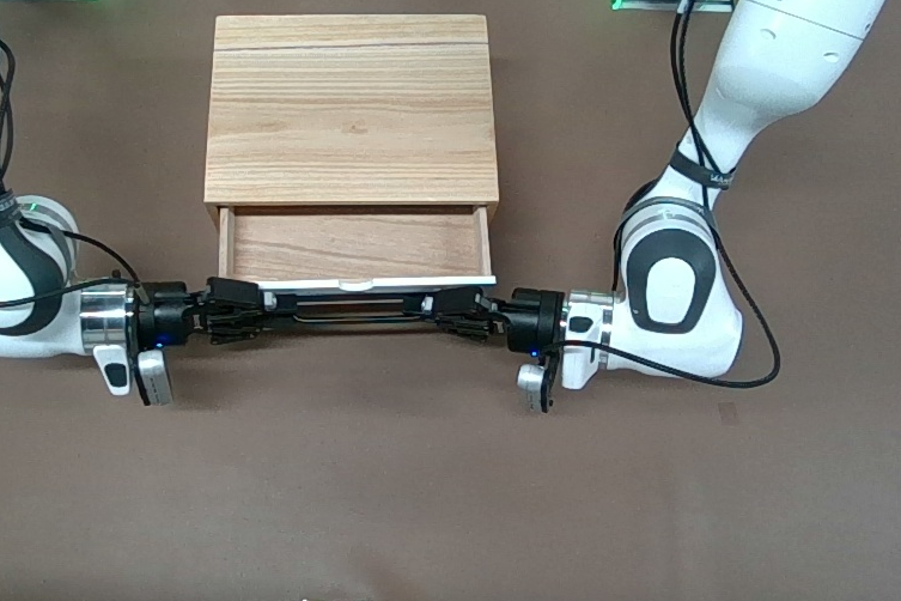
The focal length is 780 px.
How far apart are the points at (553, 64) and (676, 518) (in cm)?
68.6
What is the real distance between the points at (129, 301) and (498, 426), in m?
0.509
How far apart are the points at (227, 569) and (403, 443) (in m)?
0.274
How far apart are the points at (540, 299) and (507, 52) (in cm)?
51.9
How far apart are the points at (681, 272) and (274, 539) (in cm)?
59.0
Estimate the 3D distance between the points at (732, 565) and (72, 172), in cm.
104.9
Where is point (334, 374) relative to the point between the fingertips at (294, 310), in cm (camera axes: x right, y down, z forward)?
4.4, 9.5, 14.4
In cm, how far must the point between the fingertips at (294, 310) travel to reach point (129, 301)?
18.9
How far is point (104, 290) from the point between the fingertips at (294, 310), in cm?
21.6
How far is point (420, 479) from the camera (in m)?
1.022
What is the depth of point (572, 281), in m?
1.111
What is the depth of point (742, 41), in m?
0.697
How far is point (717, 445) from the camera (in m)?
1.033
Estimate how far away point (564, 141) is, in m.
1.177
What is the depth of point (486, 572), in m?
0.984
